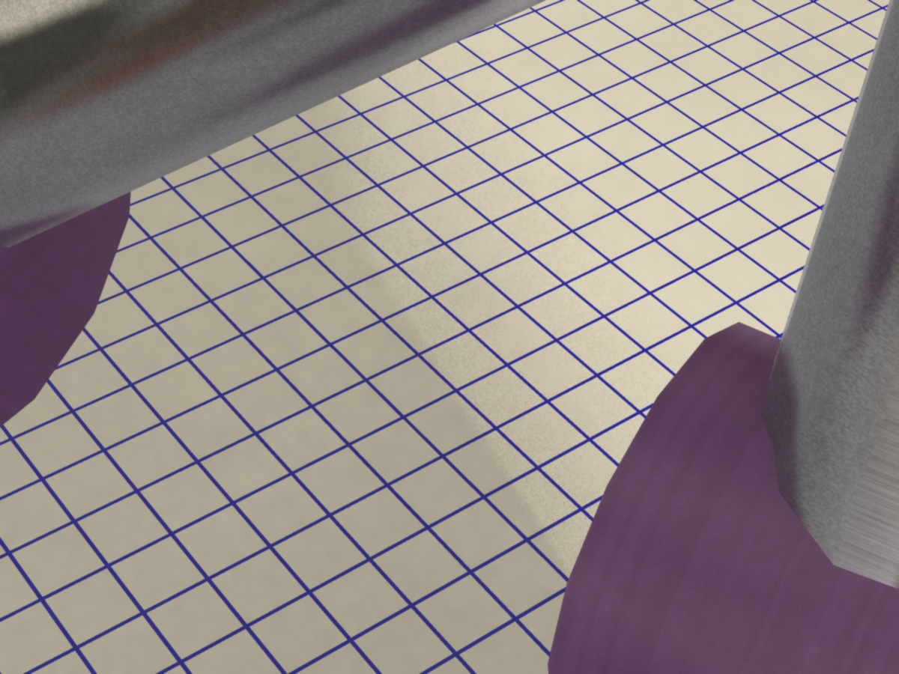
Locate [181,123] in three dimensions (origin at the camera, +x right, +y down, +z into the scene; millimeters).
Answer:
(-42, -33, 260)

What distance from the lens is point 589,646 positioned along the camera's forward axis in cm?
30.8

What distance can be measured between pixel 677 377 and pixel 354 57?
95 millimetres

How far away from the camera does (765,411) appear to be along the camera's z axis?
0.995 feet

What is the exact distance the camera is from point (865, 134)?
10.87 inches

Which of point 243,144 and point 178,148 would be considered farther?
point 243,144

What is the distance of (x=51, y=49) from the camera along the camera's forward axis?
24.8 centimetres

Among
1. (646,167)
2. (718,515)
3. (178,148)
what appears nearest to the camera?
(178,148)

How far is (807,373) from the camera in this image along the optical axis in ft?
0.946

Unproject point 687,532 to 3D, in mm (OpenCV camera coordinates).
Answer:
(42, 35, 296)

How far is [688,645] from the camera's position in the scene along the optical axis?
0.295 m

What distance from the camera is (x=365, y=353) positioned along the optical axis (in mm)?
652

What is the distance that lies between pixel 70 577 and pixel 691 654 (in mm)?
321

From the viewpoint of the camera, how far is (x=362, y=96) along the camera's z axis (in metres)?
0.784

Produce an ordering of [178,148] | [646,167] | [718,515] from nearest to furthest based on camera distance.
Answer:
[178,148]
[718,515]
[646,167]

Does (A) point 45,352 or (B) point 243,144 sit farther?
(B) point 243,144

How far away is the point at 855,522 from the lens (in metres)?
0.283

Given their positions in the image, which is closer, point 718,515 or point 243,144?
point 718,515

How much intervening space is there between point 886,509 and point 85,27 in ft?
0.497

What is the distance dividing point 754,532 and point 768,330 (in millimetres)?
383

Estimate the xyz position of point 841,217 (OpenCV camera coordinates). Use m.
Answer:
(0.067, -0.020, 0.282)

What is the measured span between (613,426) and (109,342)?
20.0 centimetres

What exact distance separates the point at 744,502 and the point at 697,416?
0.74 inches
